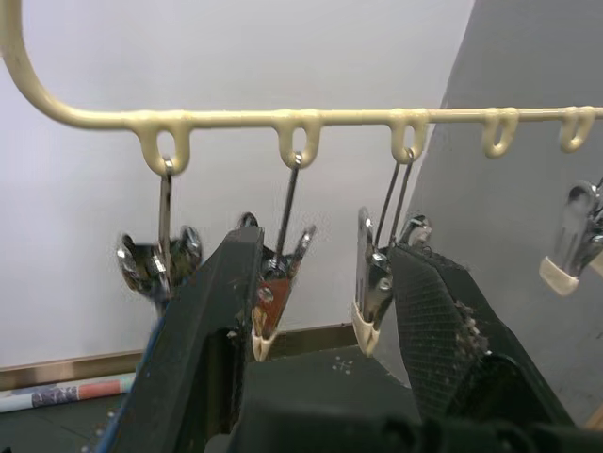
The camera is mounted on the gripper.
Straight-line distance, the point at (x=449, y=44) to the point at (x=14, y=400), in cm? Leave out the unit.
133.8
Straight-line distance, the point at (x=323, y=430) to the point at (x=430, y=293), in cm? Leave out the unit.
4.3
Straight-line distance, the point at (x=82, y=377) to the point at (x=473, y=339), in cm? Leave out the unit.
109.3
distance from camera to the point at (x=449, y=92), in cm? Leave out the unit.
89.0
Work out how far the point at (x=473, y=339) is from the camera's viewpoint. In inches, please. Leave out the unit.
2.5
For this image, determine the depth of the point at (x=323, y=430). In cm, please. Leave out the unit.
4.5
